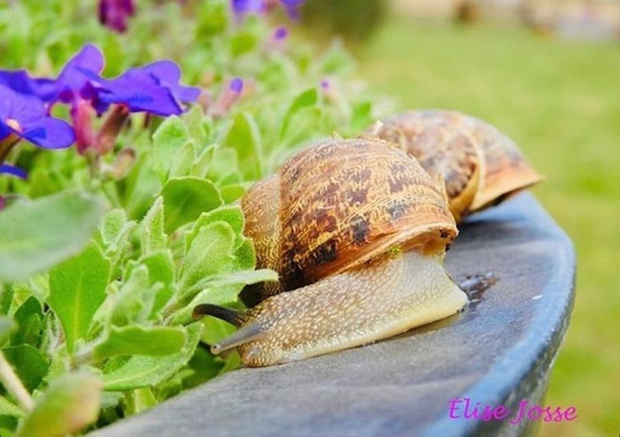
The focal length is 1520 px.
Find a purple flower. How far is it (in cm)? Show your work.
Pixel: (125, 87)
Edges: (58, 77), (199, 93)
Apparent span = sqrt((199 - 58)**2 + (93 - 77)**2) = 142 px
Physical span ~ 2.4 cm
Depth = focal length * physical span / apparent span = 1520 * 2.4 / 142 = 25.7 cm
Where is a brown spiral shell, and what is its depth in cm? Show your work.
Pixel: (342, 212)
Edges: (247, 235), (443, 187)
Apparent span = sqrt((443 - 247)**2 + (235 - 187)**2) = 202 px
Physical span ~ 3.1 cm
Depth = focal length * physical span / apparent span = 1520 * 3.1 / 202 = 23.3 cm
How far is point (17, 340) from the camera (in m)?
0.21
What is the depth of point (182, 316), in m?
0.21
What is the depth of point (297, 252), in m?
0.23
